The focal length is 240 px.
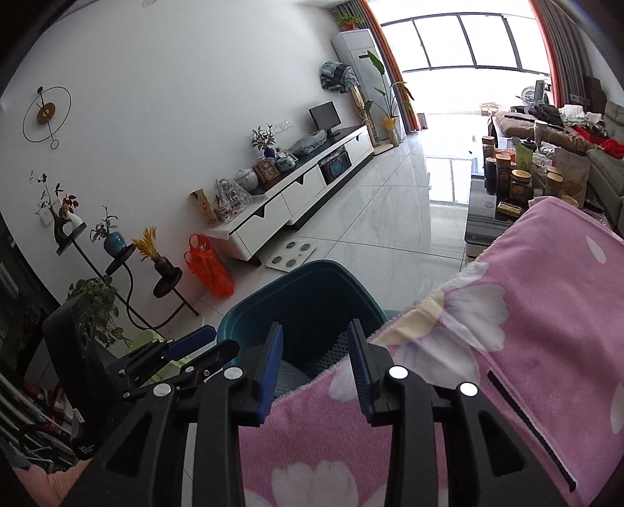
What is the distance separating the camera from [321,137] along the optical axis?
2.16m

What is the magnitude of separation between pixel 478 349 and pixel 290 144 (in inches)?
94.93

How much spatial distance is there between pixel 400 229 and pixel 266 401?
5.101 feet

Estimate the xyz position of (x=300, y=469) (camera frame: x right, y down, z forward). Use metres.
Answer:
(-0.008, 0.131, 0.116)

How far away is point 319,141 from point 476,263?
233.5 cm

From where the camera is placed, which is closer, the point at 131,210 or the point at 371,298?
the point at 371,298

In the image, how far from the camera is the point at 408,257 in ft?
4.16

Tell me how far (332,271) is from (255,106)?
211.5 centimetres

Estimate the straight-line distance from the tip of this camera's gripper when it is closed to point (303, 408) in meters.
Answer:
0.07

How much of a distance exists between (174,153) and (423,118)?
3.49 m

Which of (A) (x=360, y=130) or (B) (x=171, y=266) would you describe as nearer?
(B) (x=171, y=266)

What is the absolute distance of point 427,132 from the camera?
112.36 inches

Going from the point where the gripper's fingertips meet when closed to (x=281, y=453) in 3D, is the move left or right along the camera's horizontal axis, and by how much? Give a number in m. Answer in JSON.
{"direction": "left", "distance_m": 0.023}

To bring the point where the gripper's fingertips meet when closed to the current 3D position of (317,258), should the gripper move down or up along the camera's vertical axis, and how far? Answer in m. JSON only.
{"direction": "up", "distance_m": 0.105}

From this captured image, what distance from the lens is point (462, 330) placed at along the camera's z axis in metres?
0.15

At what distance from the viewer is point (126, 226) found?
1.23 m

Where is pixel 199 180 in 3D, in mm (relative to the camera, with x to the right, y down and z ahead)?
(-858, -671, 1577)

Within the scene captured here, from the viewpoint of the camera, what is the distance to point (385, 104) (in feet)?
8.34

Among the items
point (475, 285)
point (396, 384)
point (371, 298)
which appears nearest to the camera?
point (396, 384)

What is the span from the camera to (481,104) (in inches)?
104.80

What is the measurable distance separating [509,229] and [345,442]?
0.852 ft

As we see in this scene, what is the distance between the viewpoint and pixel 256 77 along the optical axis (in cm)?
166.4

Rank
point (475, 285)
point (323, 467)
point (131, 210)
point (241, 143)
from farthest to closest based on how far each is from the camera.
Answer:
point (241, 143), point (131, 210), point (475, 285), point (323, 467)

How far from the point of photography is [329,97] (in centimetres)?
240.1

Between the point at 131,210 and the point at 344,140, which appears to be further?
the point at 344,140

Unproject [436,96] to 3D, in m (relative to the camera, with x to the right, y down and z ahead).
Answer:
(2.233, -3.129, 3.065)

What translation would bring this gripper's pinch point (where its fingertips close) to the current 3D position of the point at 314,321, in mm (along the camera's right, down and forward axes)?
(1, 53, 274)
